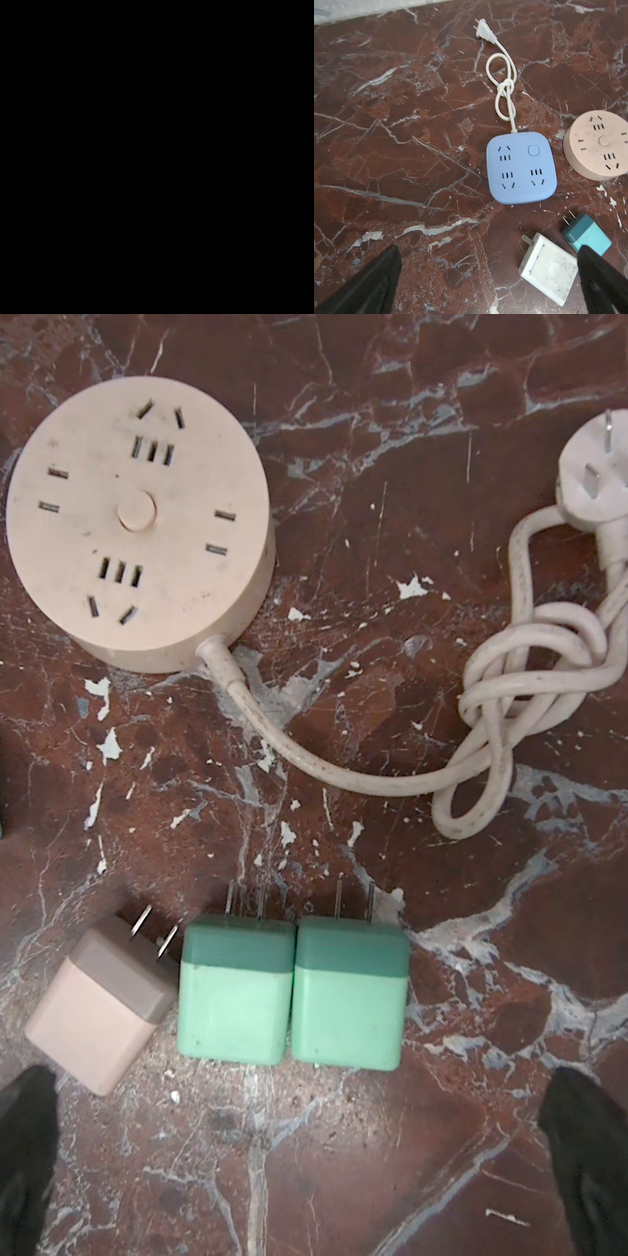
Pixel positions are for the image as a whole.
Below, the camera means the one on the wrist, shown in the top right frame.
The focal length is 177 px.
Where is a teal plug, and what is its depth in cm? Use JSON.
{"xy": [589, 233], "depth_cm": 23.1}
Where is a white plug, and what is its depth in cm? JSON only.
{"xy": [544, 267], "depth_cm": 21.8}
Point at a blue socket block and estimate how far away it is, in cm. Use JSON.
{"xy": [521, 166], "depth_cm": 25.9}
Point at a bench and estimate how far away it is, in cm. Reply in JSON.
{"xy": [370, 141], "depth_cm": 31.9}
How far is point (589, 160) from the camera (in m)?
0.26
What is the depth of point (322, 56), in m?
0.39
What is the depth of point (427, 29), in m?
0.40
